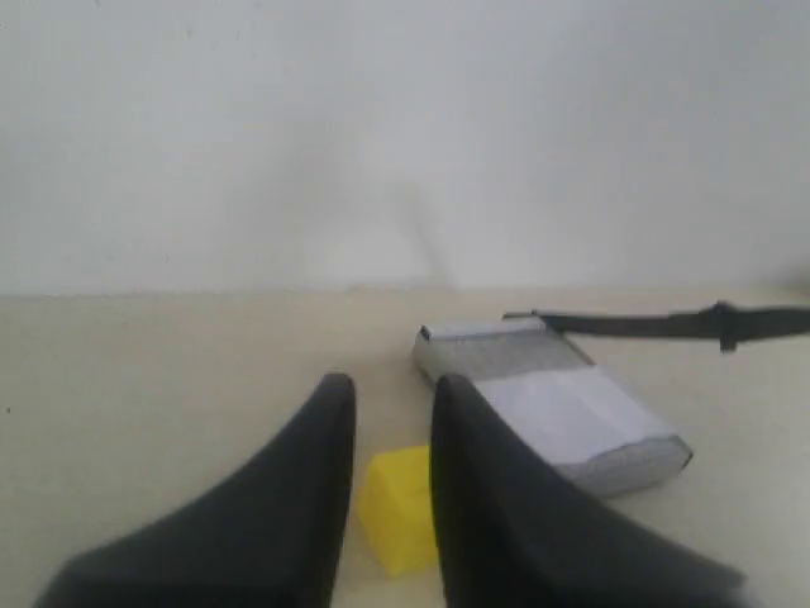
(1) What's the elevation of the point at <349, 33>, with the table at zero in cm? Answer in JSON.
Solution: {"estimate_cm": 30.4}
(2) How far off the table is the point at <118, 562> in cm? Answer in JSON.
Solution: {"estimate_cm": 31.8}
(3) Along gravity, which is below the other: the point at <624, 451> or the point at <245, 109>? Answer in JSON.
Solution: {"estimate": "point at <624, 451>"}
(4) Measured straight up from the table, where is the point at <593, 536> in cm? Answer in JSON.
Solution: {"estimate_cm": 32.8}
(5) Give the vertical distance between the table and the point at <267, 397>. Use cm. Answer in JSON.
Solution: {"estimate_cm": 0.0}
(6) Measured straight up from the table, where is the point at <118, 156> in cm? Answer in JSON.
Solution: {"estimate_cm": 16.0}
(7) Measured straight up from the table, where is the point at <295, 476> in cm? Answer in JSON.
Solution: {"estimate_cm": 31.2}
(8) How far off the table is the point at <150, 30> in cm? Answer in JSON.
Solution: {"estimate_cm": 27.6}
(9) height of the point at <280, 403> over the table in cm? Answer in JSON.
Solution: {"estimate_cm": 0.0}
